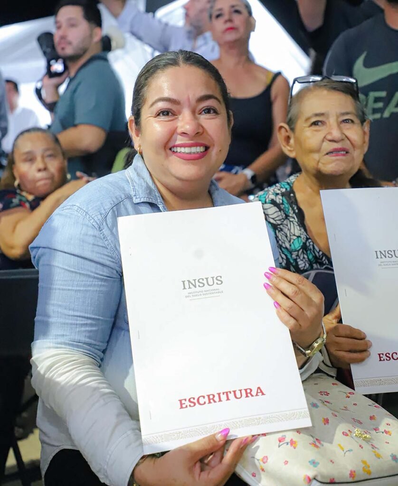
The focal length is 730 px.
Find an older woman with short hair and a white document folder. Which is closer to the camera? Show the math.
Older woman with short hair: at (323, 167), depth: about 160.6 cm
White document folder: at (205, 327), depth: about 105.3 cm
Depths: 105.3 < 160.6
Closer to the camera: white document folder
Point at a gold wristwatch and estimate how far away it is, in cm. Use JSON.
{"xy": [313, 345], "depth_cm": 111.8}
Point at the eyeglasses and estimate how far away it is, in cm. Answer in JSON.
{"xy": [320, 79], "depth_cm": 159.3}
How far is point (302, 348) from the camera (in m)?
1.12
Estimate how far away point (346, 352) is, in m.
1.27
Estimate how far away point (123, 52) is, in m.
1.81
